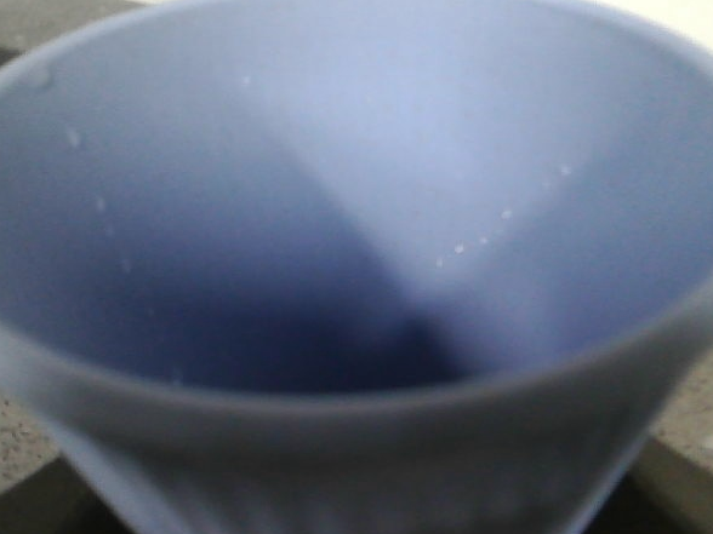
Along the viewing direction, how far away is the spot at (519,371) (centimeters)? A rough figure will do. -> 12 cm
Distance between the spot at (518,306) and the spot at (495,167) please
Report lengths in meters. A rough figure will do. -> 0.03 m
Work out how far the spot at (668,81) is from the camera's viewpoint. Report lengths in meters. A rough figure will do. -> 0.08 m
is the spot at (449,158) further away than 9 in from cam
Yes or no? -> No
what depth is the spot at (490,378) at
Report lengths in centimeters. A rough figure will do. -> 12 cm
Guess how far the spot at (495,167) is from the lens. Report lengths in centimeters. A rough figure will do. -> 11 cm
